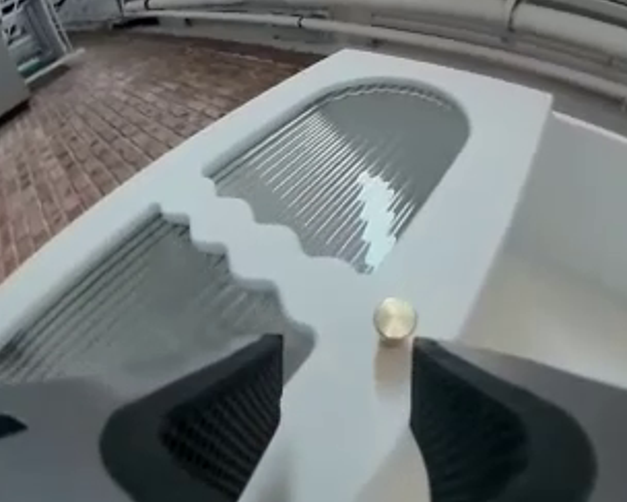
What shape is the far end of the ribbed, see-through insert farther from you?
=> Rounded, like an arch
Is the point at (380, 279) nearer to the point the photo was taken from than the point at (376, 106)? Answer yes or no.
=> Yes.
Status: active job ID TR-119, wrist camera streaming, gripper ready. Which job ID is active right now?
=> TR-119
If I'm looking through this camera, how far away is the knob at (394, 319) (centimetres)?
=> ~14.6 cm.
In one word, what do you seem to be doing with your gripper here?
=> Grasping
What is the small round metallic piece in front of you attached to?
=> It is on the white frame of the panel with ribbed inserts.
